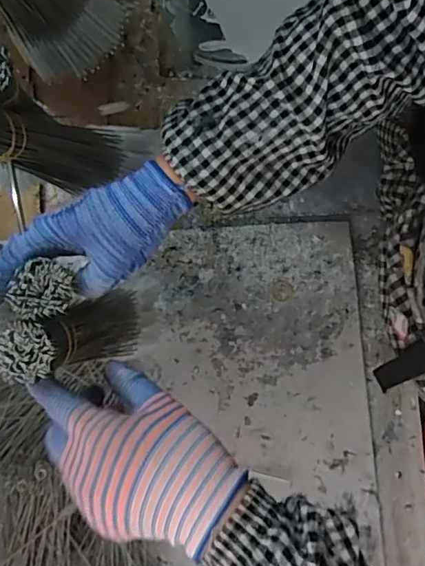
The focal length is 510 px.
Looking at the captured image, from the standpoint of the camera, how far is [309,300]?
27.40 inches

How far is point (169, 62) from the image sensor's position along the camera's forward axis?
2.282 ft

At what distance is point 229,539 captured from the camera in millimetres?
320

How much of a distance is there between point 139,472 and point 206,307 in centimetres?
36.3

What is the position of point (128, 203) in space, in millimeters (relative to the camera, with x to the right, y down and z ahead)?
(-60, -58, 365)

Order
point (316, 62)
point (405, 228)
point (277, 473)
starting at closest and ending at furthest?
point (316, 62)
point (405, 228)
point (277, 473)

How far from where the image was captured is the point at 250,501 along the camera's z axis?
0.33 metres

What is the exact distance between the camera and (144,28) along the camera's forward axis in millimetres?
692

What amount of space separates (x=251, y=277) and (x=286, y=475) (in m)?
0.25

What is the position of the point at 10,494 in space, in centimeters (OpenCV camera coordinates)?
(-21.6, 22.2, 59.7)

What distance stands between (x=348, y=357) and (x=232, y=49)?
0.46m

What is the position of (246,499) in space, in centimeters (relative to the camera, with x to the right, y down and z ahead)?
(2.1, 12.7, 32.7)

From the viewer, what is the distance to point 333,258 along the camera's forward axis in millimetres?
698

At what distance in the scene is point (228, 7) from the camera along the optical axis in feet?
2.27

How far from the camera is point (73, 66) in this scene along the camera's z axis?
1.672 ft

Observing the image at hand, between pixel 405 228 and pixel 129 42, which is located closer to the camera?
pixel 405 228

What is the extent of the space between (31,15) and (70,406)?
0.34 m

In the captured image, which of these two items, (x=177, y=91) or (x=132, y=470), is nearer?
(x=132, y=470)

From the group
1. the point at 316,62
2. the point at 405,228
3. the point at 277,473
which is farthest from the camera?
the point at 277,473

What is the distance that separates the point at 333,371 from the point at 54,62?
50.6 centimetres

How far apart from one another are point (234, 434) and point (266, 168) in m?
0.41

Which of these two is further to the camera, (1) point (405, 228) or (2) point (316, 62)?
(1) point (405, 228)

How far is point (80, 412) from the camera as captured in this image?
34.9 cm
